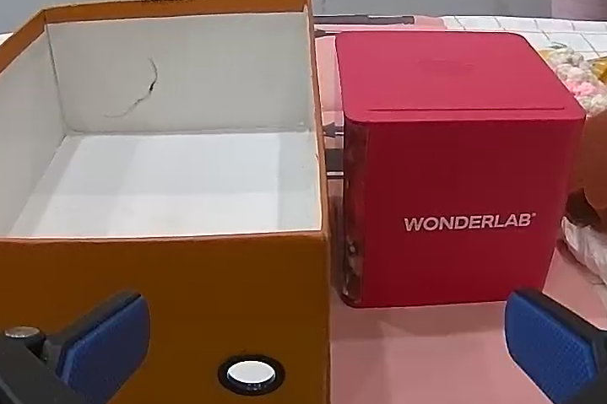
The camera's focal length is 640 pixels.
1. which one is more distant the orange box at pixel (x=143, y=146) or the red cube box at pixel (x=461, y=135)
the orange box
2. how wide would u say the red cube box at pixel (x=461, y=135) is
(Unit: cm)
~11.0 cm
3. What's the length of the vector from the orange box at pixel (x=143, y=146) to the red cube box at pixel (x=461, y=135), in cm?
~28.1 cm
